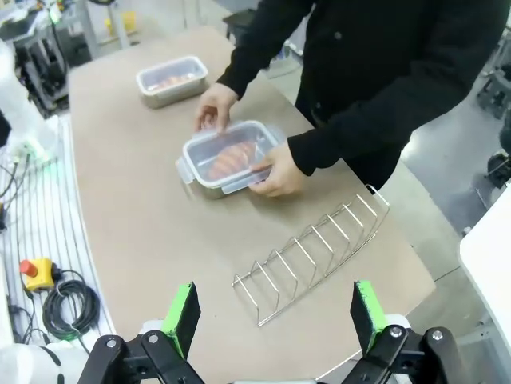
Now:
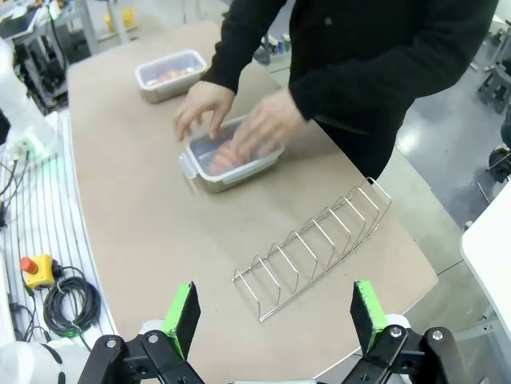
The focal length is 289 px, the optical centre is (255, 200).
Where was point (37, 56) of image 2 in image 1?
[38, 59]
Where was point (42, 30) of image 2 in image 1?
[43, 33]
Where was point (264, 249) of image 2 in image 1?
[264, 255]
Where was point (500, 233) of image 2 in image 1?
[497, 239]
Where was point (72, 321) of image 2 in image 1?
[71, 324]
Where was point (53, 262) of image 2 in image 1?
[52, 265]
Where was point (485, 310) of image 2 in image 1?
[481, 316]
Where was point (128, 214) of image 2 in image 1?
[129, 219]
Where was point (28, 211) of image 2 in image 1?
[28, 214]
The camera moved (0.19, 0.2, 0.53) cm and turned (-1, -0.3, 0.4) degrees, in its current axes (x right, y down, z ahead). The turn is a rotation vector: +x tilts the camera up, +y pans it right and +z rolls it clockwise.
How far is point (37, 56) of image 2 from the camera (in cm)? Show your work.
In image 1: (38, 59)
Lens distortion: too large to triangulate
Depth by eye: about 196.6 cm
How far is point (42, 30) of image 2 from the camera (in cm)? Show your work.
In image 1: (43, 33)
Lens distortion: too large to triangulate
Depth by eye: about 150.3 cm
